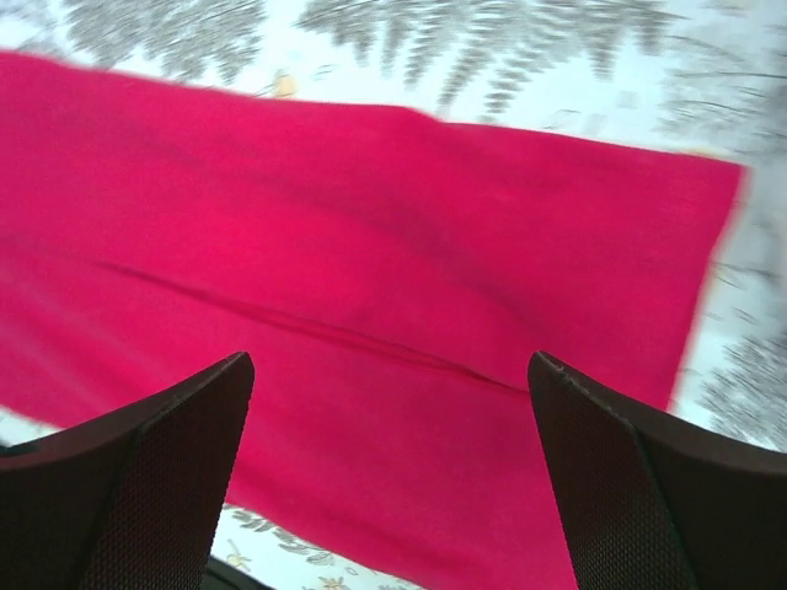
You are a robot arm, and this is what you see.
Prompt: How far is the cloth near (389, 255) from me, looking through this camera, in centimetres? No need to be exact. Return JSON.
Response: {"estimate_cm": 23}

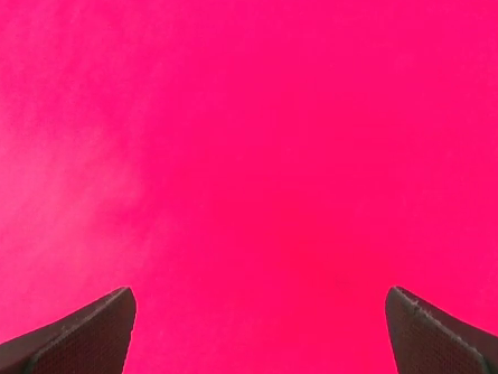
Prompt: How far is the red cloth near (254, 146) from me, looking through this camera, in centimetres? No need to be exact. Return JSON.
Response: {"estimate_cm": 31}

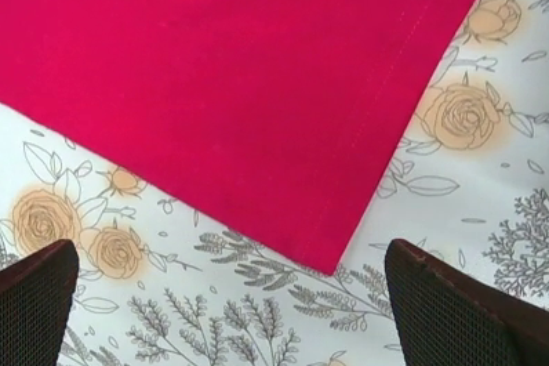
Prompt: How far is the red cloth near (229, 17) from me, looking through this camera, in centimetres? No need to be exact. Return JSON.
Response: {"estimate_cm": 24}

